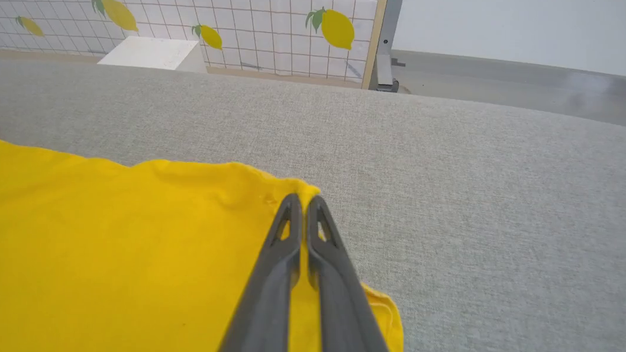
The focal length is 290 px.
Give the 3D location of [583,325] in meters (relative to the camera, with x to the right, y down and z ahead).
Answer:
(0.139, 0.077, 0.152)

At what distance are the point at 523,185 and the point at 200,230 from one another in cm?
22.1

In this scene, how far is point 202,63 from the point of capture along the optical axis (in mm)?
822

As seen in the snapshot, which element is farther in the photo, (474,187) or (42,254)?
(474,187)

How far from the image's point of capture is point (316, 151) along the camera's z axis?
0.224m

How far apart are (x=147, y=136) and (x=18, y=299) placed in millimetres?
132

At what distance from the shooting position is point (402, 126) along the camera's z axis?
0.254 meters

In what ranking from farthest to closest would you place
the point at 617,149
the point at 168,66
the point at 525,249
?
the point at 168,66
the point at 617,149
the point at 525,249

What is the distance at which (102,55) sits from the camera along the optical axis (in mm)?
873

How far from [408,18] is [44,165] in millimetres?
910

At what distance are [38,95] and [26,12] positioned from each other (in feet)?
2.913

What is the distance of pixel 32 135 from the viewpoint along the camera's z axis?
0.721 ft

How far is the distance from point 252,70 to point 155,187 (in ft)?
2.356

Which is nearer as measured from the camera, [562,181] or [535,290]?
[535,290]

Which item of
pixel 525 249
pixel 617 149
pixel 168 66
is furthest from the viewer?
pixel 168 66

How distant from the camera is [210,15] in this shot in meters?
0.726

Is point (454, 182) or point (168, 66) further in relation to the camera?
point (168, 66)

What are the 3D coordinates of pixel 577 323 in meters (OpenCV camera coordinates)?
(0.136, 0.076, 0.152)

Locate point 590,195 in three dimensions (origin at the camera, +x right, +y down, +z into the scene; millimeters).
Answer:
(196, 14, 213)

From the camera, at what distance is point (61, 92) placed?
0.265 meters

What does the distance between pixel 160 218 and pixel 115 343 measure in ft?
0.223

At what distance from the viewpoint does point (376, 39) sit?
0.717m

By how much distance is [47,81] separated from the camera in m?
0.282
